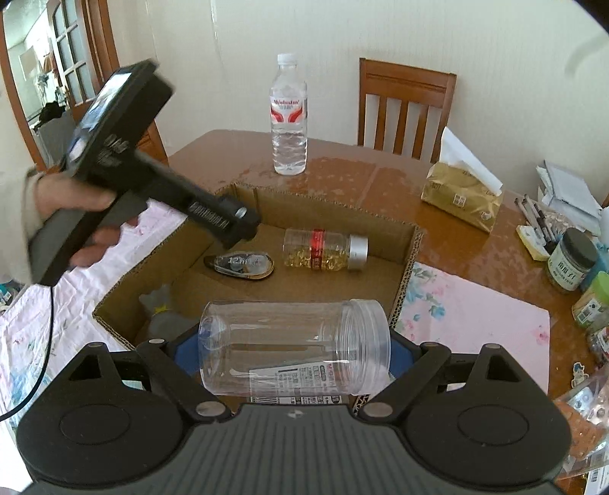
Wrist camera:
| the point at (389, 309) depth value | 28.2 centimeters |
| the point at (404, 228) depth value | 29.3 centimeters |
| the point at (448, 337) depth value | 26.5 centimeters |
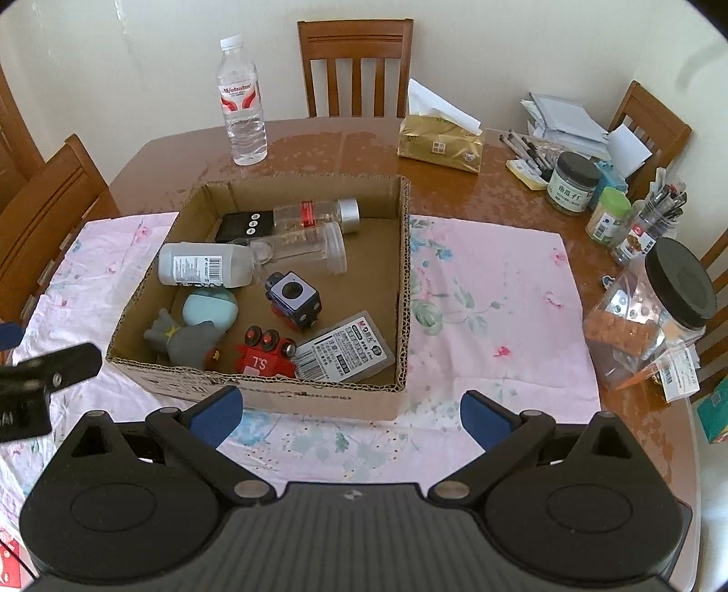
| the point at (286, 504) depth value | 5.1 centimeters |
| the point at (204, 448) depth value | 6.9 centimeters |
| the point at (318, 204) depth value | 34.6 centimeters |
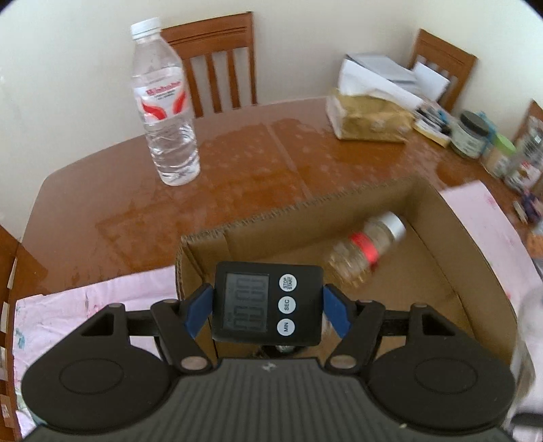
| the point at (101, 101) depth value | 79.0 centimeters |
| the point at (481, 288) depth value | 16.8 centimeters |
| the point at (410, 80) depth value | 81.9 centimeters |
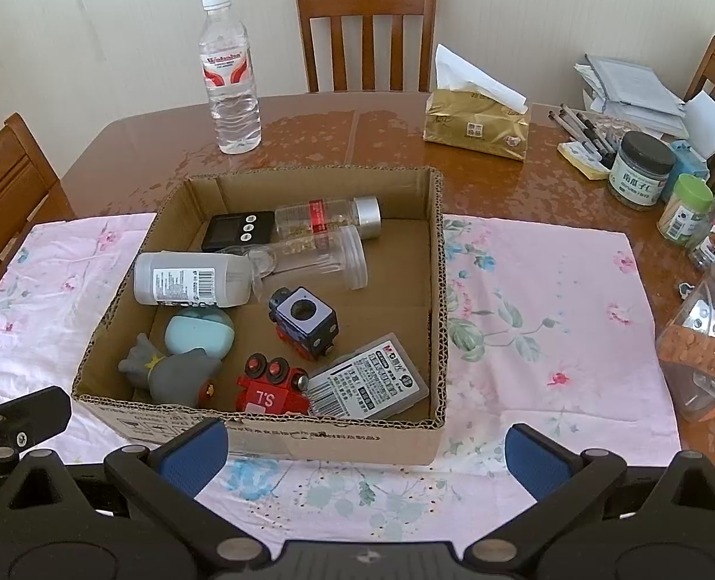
| the point at (271, 334) depth value | 34.0 centimeters |
| the point at (433, 233) depth value | 34.7 centimeters |
| the point at (648, 486) depth value | 7.1 centimeters |
